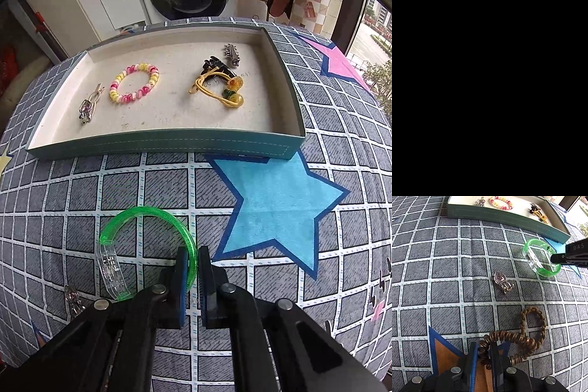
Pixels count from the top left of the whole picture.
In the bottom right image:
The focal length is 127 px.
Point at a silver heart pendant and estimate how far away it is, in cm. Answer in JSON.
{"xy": [502, 282], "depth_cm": 17.2}
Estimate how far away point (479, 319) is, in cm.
15.8
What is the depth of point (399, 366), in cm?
12.4
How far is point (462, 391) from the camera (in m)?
0.06
